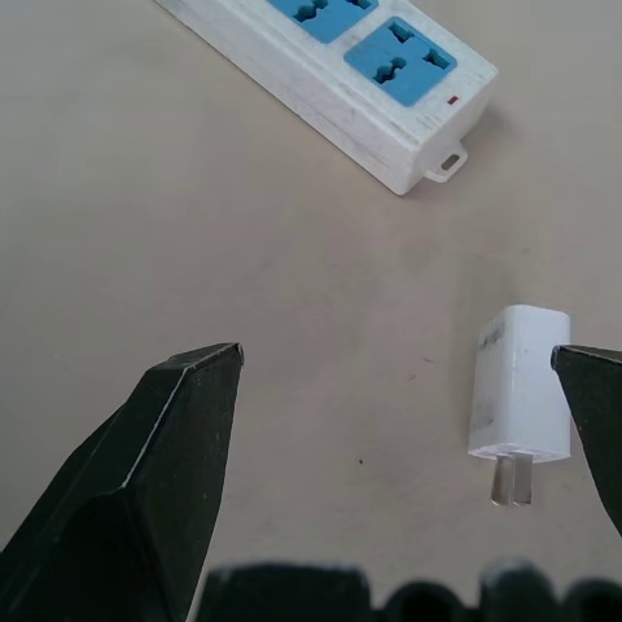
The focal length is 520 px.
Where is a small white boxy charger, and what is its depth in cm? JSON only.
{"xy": [521, 424], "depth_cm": 15.2}
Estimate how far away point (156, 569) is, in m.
0.062
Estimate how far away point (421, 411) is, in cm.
18.5
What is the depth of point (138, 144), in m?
0.209
